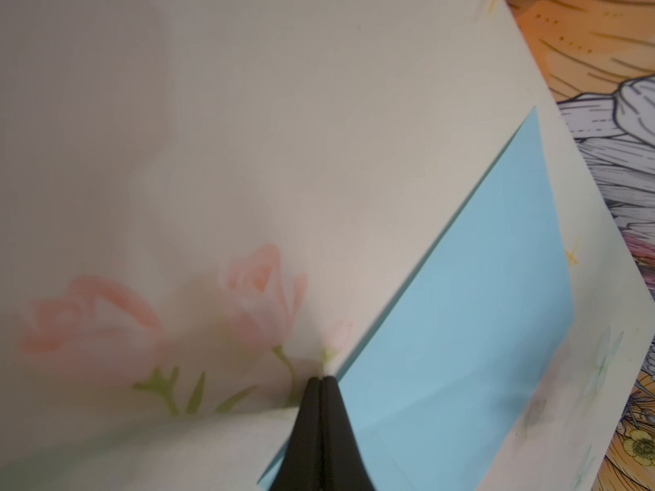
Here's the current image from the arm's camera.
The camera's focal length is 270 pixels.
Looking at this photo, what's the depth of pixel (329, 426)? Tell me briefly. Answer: Its depth is about 7.2 cm.
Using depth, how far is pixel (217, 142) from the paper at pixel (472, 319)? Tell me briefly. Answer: Estimated: 14.4 cm.
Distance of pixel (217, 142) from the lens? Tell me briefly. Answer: 6.4 cm or so.
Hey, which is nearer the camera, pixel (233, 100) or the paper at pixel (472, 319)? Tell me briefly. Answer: Pixel (233, 100) is closer.
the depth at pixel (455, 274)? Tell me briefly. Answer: Pixel (455, 274) sits about 13.1 cm away.
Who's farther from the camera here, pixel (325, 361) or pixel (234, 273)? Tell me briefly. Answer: pixel (325, 361)
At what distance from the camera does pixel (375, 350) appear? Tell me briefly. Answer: It's roughly 11.2 cm from the lens.
